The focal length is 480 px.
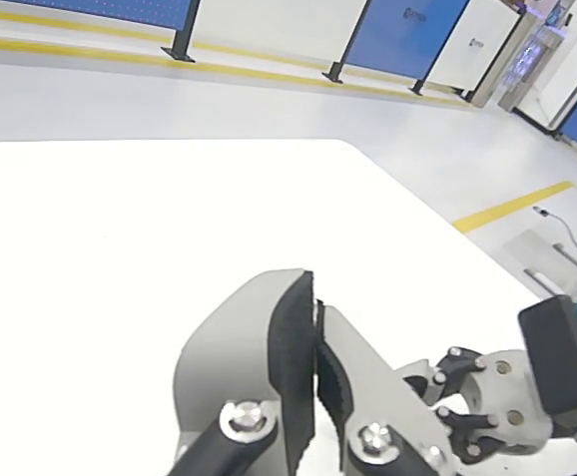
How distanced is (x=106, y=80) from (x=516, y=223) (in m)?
2.410

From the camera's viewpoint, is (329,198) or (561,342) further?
(329,198)

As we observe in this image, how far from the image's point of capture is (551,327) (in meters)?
0.249

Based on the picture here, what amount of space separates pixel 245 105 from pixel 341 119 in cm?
74.2

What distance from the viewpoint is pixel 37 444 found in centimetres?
27.7

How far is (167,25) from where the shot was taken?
105.81 inches

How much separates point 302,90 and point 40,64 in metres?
1.599

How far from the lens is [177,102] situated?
2271 millimetres

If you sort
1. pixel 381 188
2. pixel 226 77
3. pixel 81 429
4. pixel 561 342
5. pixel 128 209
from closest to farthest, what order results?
pixel 561 342, pixel 81 429, pixel 128 209, pixel 381 188, pixel 226 77

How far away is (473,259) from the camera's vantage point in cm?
73.8

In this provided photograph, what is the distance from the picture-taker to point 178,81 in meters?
2.459

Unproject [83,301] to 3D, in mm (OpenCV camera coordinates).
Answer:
(-158, 49, 378)

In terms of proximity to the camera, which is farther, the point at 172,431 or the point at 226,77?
the point at 226,77

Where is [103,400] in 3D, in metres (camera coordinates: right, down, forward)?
(-0.124, 0.108, 0.316)

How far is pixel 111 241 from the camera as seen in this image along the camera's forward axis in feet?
1.460

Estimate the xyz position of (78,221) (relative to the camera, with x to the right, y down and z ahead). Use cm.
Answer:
(-18.7, -1.4, 44.9)

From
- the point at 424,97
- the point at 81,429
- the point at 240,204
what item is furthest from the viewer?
the point at 424,97

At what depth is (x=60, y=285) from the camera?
382mm

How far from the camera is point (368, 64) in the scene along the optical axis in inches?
165.52

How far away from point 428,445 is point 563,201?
4.317 metres

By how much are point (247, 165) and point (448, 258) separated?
12.65 inches

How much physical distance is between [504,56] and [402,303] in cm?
560.7

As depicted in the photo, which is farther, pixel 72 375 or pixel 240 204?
pixel 240 204
